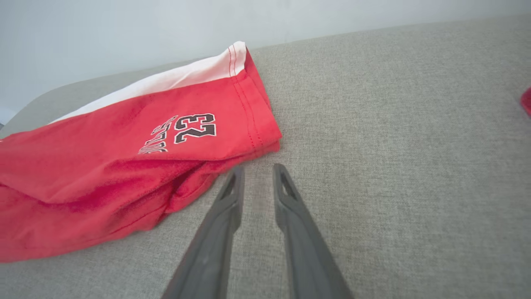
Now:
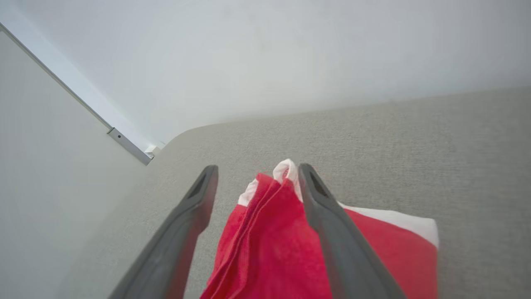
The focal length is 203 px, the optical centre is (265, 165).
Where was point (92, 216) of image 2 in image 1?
out of view
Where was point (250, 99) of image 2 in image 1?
[122, 48]
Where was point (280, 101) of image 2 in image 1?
[160, 51]
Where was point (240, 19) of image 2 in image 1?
out of view
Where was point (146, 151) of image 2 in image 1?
[7, 123]
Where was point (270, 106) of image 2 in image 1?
[149, 58]
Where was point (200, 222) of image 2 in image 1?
on the gripper
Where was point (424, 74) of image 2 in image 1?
[302, 24]
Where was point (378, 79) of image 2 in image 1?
[259, 28]
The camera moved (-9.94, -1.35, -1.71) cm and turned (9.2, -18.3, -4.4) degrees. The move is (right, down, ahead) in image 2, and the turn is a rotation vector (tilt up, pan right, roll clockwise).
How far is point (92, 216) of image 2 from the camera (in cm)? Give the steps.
Same point in image 1: out of view, so can't triangulate
Depth: about 79.6 cm
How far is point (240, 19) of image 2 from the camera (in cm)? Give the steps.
Same point in image 1: out of view, so can't triangulate
Depth: about 42.5 cm
